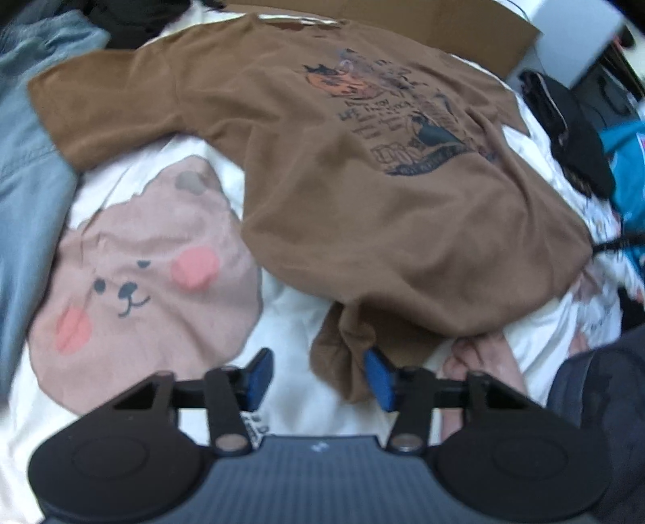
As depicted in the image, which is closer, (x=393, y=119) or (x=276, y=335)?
(x=276, y=335)

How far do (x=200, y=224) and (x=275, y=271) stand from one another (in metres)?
0.072

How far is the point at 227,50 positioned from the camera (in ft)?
0.957

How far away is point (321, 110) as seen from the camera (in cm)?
26.4

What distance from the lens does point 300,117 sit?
25.6 cm

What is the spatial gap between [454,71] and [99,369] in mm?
680

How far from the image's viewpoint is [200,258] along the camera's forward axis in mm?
194

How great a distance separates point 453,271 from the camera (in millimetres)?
226

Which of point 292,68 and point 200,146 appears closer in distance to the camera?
point 200,146

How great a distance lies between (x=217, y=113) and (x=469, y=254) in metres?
0.272

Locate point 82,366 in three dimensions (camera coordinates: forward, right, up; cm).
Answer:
(14.7, -16.0, -5.6)

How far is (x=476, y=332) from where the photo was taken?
0.227 m

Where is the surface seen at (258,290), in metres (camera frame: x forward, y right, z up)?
(0.199, -0.042, -0.005)

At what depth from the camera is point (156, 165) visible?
0.215 meters

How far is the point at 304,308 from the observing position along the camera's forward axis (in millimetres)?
204

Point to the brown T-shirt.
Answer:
(363,194)

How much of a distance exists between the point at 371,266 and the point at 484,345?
0.433ft

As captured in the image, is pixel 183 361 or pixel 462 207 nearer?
pixel 183 361
